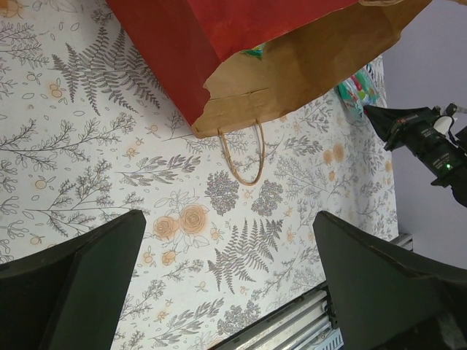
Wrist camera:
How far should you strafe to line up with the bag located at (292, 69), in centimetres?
right by 9.4
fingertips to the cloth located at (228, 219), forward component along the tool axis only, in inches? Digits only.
5.4
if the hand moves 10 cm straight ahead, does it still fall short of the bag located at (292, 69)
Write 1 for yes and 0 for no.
1
